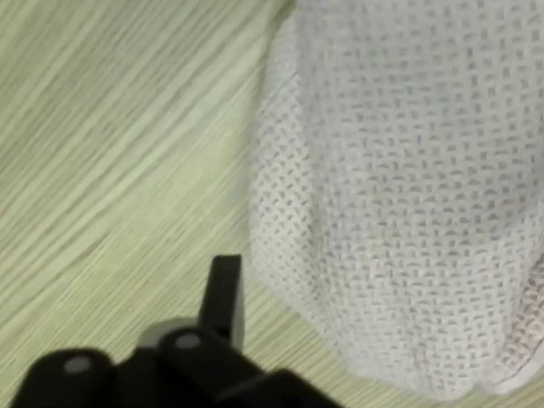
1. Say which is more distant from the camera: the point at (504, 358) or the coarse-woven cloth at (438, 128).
point at (504, 358)
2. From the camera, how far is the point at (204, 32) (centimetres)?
23.3
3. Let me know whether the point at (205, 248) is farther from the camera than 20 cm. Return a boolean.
True
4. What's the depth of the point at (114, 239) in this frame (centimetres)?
28.4
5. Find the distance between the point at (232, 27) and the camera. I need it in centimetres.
23.1
